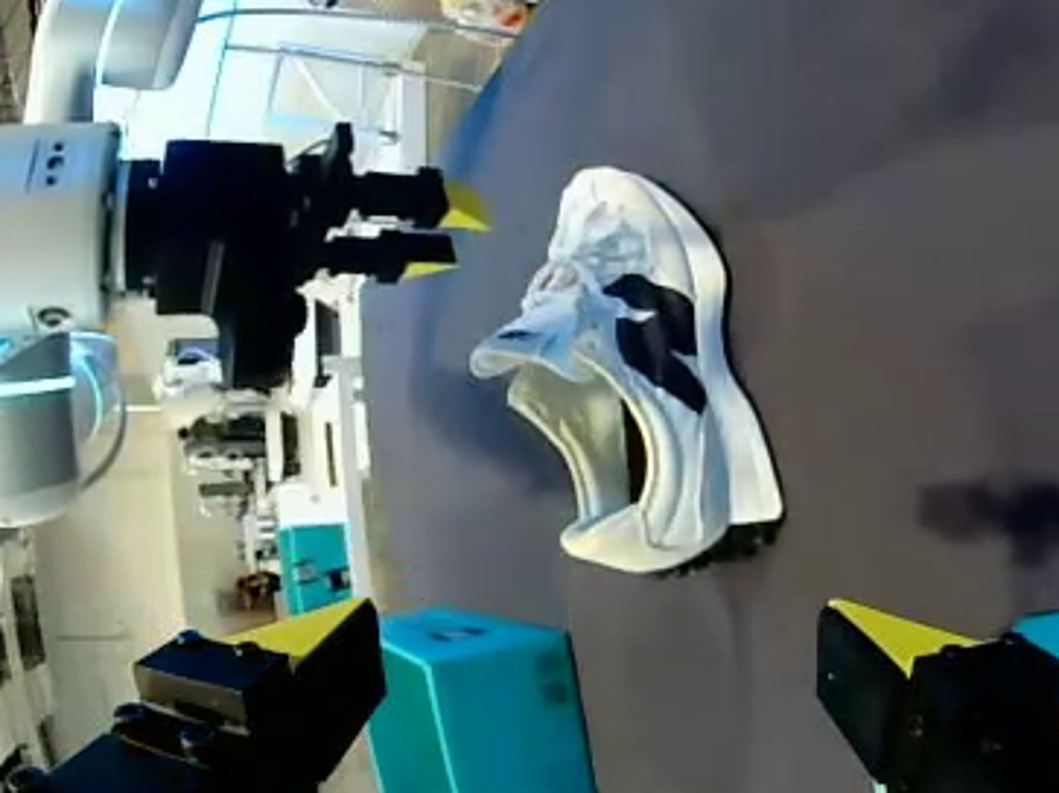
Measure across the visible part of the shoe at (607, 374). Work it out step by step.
True span ≈ 13.4 cm
Edge pixels: (509, 399), (724, 346)
Span in the image = √((724 - 509)² + (399 - 346)²) = 221 px
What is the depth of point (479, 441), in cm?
70.0
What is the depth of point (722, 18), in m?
0.39
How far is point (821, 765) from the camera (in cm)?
30.9
